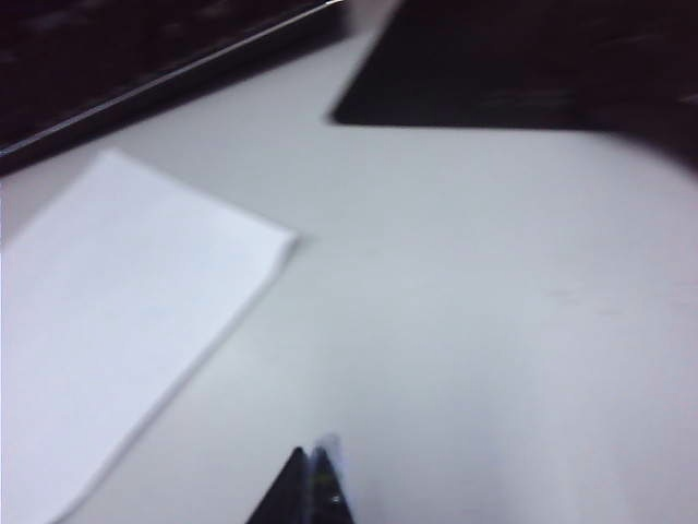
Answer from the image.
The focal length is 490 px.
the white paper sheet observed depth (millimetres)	274
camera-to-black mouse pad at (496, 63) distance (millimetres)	277
